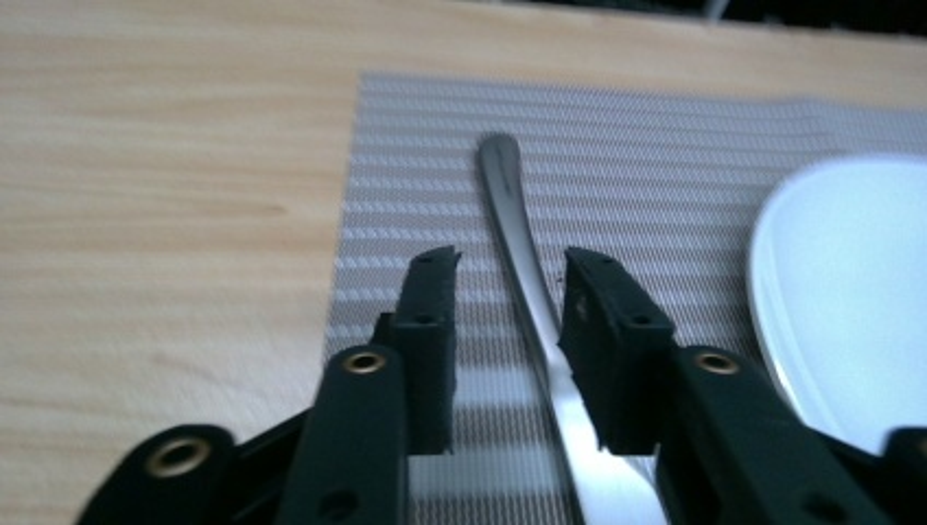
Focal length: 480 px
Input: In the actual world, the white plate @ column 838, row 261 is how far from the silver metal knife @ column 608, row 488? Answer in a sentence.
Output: They're about 128mm apart.
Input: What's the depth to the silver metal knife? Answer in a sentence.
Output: It's about 121mm away.
